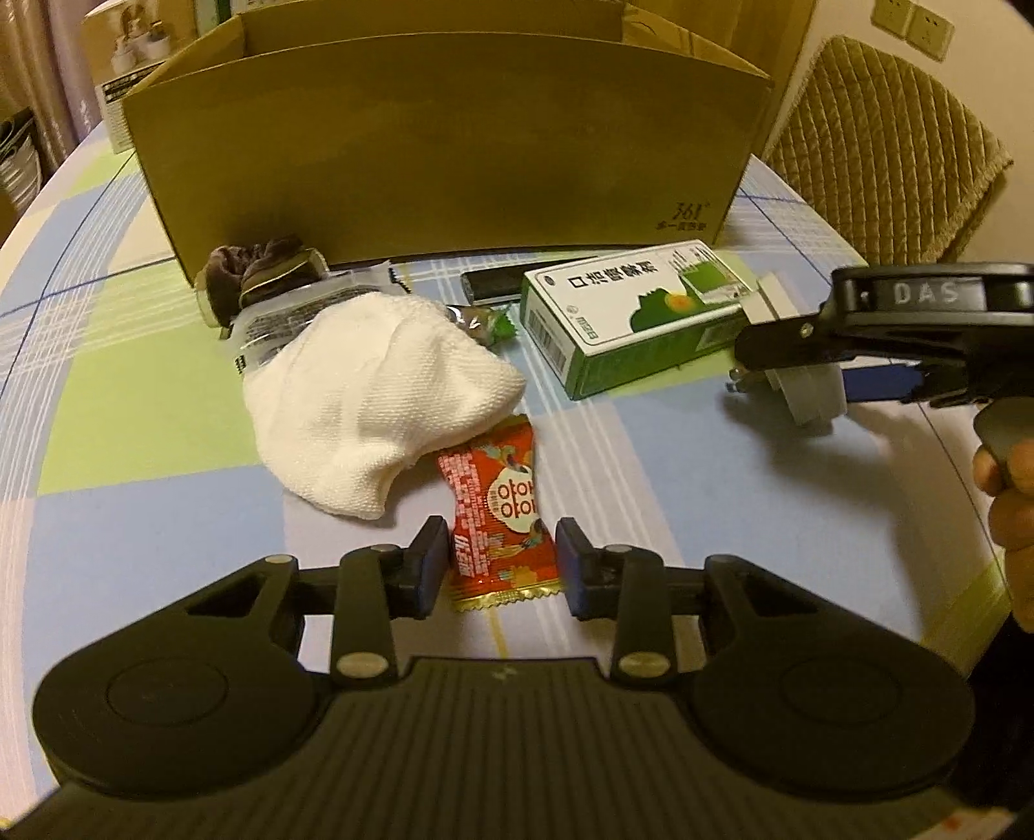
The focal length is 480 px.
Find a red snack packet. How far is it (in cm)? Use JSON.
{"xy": [504, 552], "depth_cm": 15.2}
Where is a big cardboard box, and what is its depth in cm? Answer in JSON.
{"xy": [400, 126], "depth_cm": 18.9}
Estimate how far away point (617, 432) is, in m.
0.205
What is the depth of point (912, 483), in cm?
19.9
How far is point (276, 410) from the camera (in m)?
0.170
